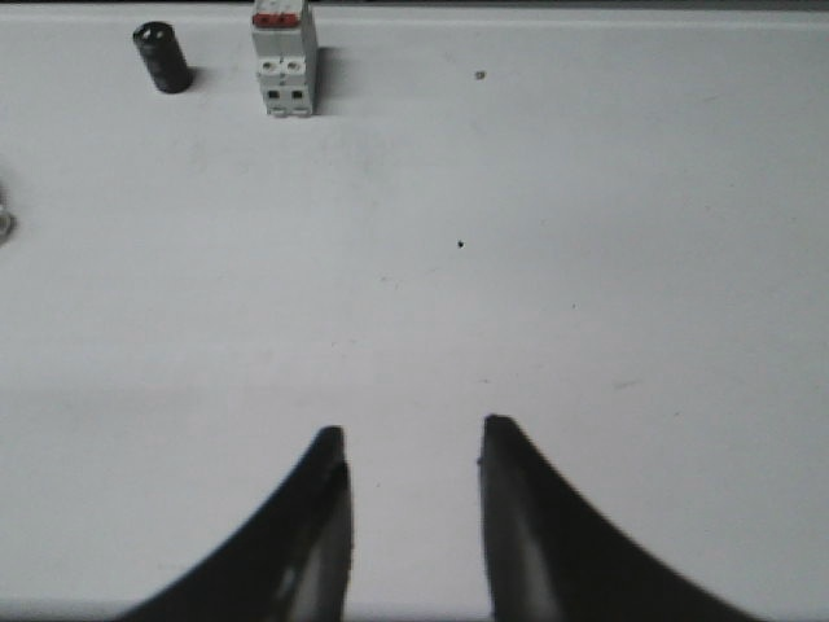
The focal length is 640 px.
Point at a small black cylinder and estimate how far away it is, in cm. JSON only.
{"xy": [157, 44], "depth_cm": 46.4}
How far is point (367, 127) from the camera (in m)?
0.485
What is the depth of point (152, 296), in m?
0.413
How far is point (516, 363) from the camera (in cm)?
38.8
